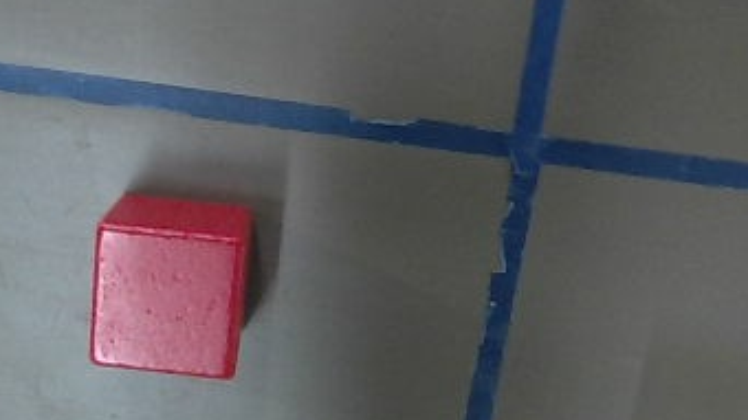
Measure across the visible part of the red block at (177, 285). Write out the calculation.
Physical size: about 4.9 cm
Edge pixels: (95, 277), (244, 293)
Size in the image = sqrt((244 - 95)^2 + (293 - 277)^2) = 150 px
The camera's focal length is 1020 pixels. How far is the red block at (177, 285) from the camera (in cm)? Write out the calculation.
Distance from the camera = focal length * physical size / size in the image = 1020 * 4.9 / 150 = 33.3 cm
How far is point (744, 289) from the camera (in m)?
0.368
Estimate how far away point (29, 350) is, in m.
0.390
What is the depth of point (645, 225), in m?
0.365
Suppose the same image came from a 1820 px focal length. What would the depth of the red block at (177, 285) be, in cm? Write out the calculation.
Distance from the camera = focal length * physical size / size in the image = 1820 * 4.9 / 150 = 59.5 cm
